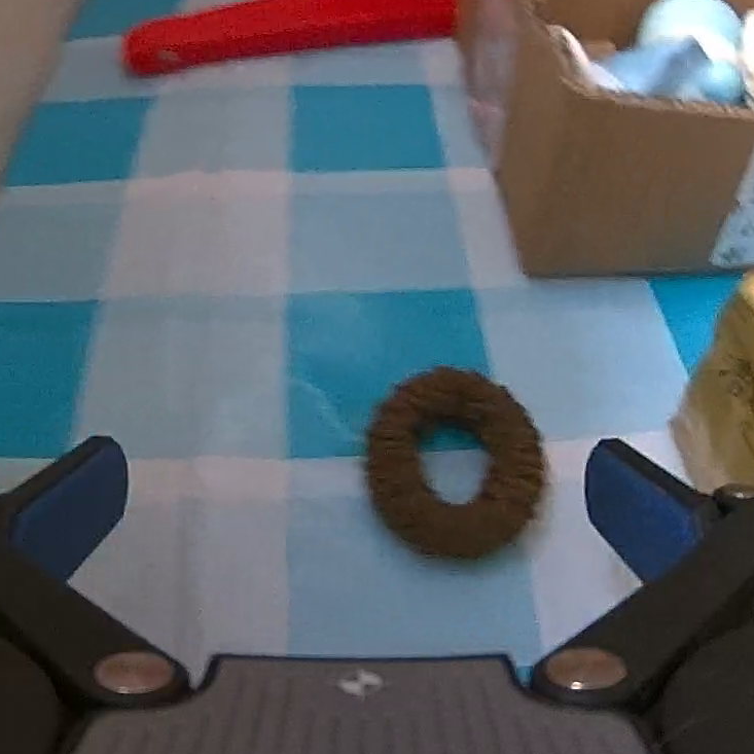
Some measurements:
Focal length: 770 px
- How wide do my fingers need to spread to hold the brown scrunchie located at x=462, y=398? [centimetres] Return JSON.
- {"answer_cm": 4.3}
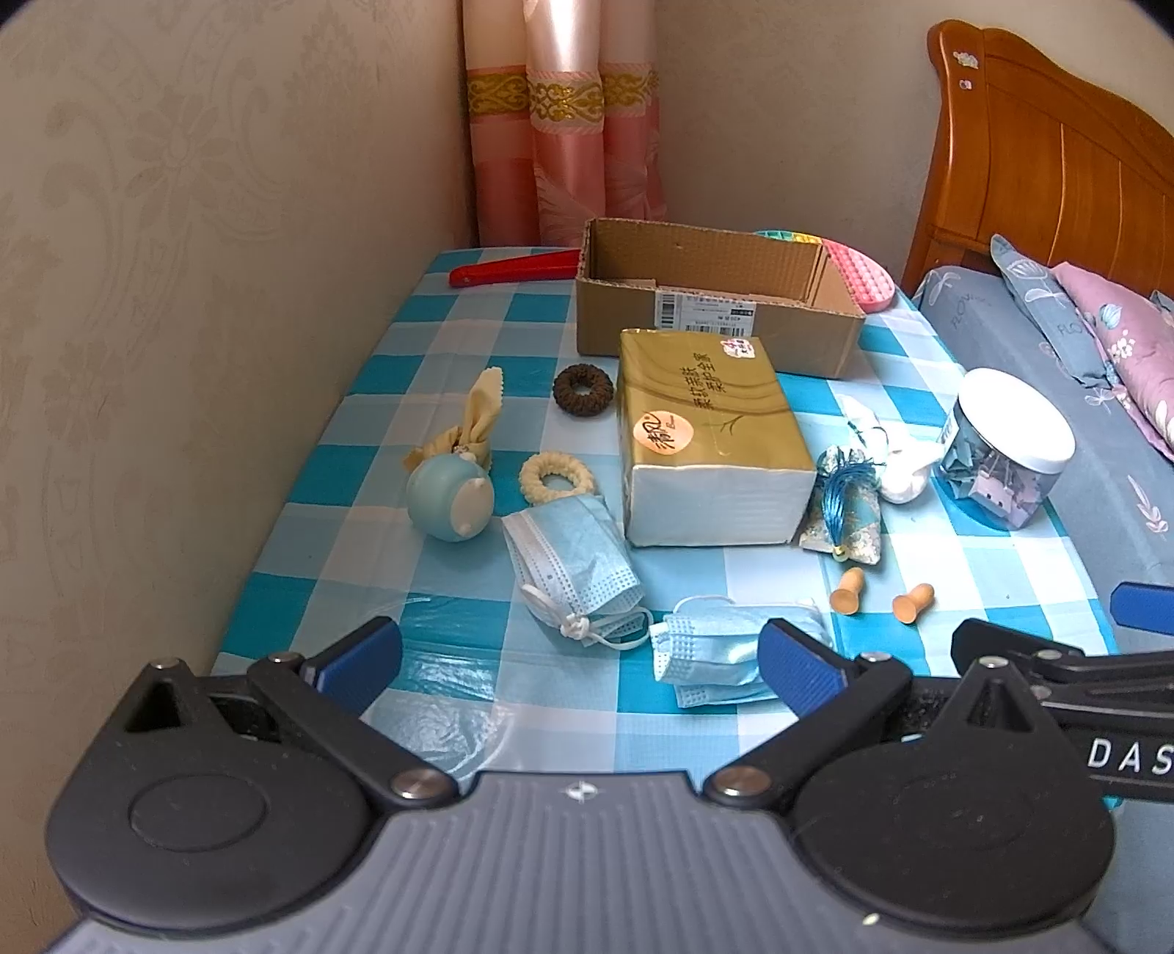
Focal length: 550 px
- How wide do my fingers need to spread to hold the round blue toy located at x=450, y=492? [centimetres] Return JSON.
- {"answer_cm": 4.8}
